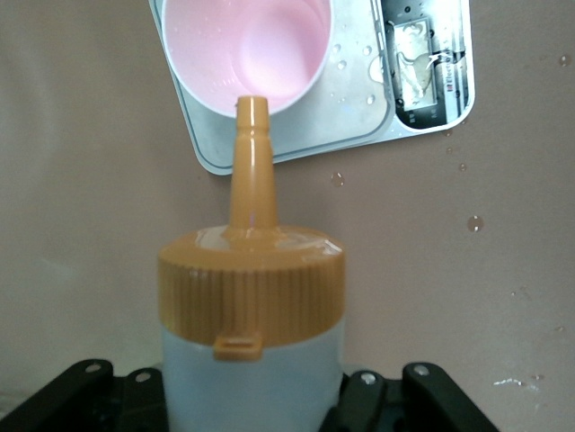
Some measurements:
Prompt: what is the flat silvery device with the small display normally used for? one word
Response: weighing

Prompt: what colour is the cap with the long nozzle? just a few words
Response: orange-yellow

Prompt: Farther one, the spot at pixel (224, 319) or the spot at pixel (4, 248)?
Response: The spot at pixel (4, 248)

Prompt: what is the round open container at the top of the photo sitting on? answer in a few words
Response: a silvery scale

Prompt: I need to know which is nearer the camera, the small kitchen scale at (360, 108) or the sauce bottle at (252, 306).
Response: The sauce bottle

